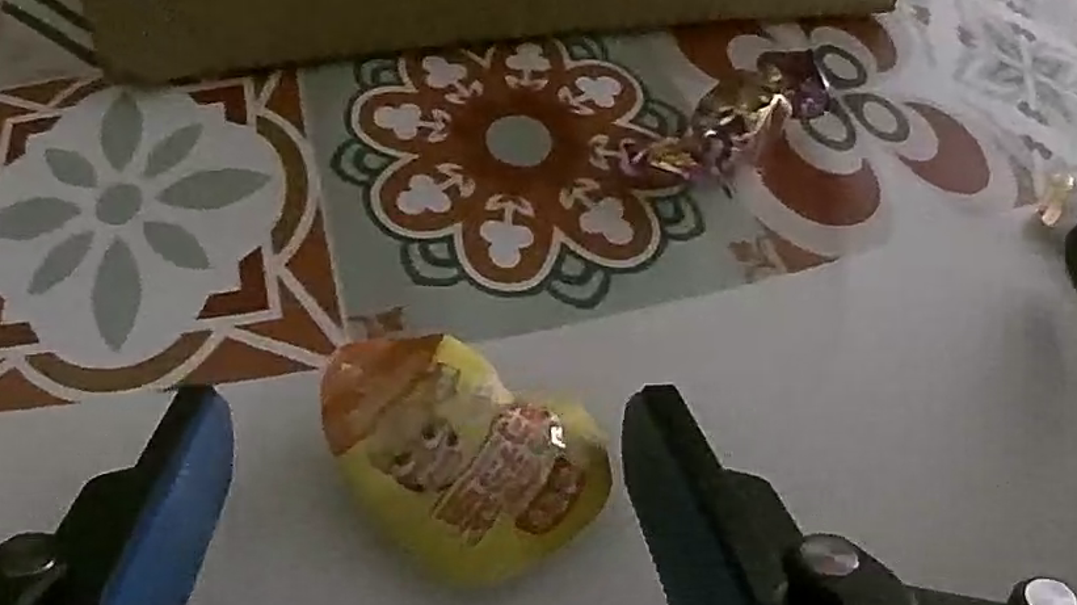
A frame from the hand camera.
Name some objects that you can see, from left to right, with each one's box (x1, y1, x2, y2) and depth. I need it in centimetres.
- yellow snack packet: [320, 335, 611, 585]; 11.2 cm
- purple wrapped candy: [619, 50, 834, 182]; 16.6 cm

